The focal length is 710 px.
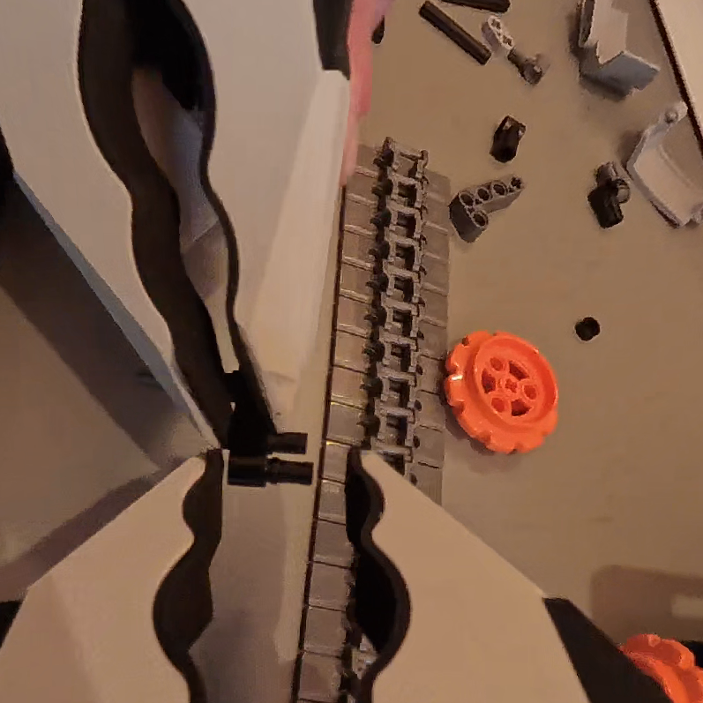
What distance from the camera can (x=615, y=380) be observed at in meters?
0.27

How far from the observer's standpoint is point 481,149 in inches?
11.46

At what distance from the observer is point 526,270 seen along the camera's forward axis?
272 mm

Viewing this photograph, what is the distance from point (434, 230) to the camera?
25.8 centimetres

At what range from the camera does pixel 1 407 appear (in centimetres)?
16.8

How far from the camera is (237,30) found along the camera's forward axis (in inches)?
5.09

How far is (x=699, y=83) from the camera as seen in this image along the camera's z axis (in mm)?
370
